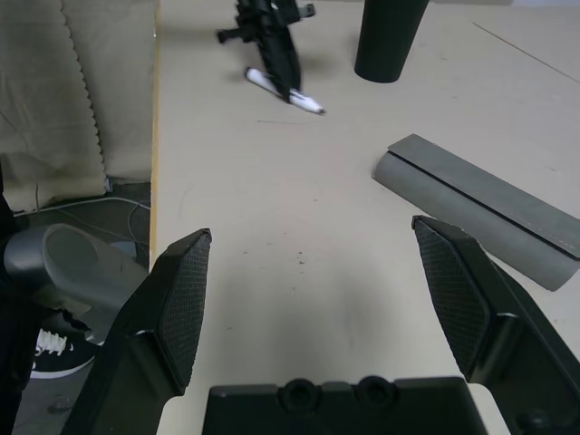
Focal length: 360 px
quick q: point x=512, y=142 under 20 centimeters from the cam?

No

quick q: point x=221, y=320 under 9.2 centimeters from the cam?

No

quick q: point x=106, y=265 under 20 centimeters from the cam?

No

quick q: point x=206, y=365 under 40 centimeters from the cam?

Yes

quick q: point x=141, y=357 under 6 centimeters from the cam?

No

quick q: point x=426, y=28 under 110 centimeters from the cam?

Yes

